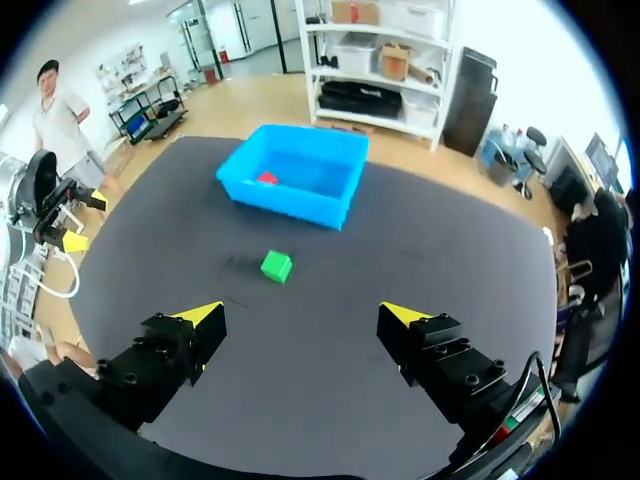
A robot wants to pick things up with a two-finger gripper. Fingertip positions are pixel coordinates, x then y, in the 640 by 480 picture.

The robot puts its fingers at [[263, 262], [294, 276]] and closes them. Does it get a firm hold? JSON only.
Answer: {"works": true}

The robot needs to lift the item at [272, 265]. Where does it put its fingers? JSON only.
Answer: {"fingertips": [[258, 257], [301, 280]]}

